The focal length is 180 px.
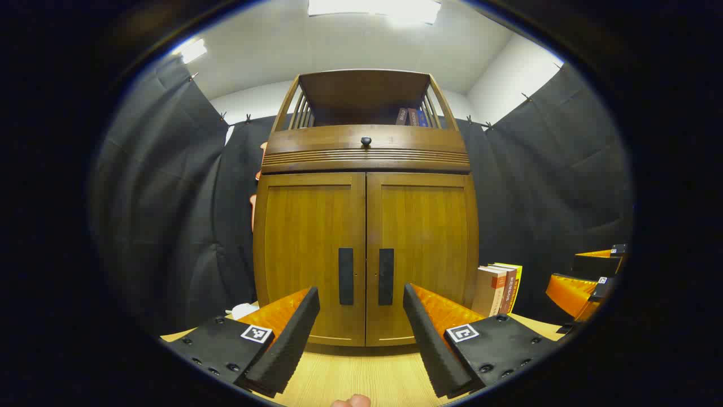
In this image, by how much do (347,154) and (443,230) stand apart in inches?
12.70

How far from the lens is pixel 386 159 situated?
17.08 inches

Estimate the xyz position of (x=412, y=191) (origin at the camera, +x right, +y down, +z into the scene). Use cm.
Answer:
(12.3, -4.0, 41.7)

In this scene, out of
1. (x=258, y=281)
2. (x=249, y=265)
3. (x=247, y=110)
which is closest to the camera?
(x=258, y=281)

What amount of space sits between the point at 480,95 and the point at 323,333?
2.576 meters

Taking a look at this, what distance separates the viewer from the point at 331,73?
61.3 cm

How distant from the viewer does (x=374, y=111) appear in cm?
89.3

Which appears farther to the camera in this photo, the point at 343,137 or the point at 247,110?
the point at 247,110

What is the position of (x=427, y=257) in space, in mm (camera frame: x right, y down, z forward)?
(157, 136, 391)

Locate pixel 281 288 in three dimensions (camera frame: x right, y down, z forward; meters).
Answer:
(-0.199, 0.234, 0.382)

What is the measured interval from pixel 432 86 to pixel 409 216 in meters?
0.714

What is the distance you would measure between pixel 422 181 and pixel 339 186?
0.202m

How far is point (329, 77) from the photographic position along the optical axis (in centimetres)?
63.4

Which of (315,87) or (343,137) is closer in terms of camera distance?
(343,137)

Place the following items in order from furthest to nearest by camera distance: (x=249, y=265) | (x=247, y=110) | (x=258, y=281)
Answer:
(x=247, y=110), (x=249, y=265), (x=258, y=281)

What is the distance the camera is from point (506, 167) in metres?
1.013

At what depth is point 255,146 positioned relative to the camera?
41.66 inches

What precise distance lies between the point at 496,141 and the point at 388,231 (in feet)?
4.641

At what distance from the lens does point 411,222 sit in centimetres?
40.7

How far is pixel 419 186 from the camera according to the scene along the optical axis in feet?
1.378

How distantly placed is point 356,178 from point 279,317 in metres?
0.372

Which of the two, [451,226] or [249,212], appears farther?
[249,212]

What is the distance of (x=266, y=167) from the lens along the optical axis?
0.439 metres
